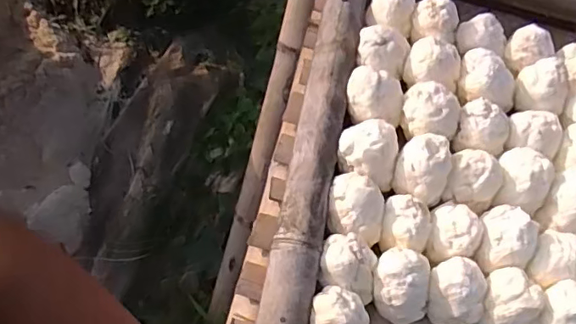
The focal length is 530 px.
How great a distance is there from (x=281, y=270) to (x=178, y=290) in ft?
2.62

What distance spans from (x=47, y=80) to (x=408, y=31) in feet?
3.44

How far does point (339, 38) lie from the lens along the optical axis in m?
0.72

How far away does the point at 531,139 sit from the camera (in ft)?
2.32

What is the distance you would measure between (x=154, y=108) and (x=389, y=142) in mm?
989

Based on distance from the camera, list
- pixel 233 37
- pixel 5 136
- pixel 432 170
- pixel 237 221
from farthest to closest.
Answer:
pixel 233 37, pixel 5 136, pixel 237 221, pixel 432 170

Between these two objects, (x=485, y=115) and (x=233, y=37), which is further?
(x=233, y=37)

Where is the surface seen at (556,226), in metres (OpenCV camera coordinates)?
(0.337, 0.081, 0.684)

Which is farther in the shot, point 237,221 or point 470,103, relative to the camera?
point 237,221

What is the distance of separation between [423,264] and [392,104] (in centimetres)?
21.4

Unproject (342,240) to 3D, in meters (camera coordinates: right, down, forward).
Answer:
(0.063, 0.092, 0.624)

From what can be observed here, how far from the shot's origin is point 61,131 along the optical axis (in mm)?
1397

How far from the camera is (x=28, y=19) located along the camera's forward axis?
4.878ft

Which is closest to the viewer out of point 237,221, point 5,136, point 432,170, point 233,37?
point 432,170

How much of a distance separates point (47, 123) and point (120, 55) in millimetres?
299

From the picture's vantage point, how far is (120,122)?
4.890 ft

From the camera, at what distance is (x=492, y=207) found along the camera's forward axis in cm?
68.4

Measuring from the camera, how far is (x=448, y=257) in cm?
65.1

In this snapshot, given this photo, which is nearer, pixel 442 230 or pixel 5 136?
pixel 442 230

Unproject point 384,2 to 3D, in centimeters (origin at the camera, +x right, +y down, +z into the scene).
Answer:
(13.3, -22.0, 75.1)

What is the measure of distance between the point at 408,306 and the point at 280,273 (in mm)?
155

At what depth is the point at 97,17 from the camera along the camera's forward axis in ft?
5.13

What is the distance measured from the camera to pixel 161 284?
1.34 meters
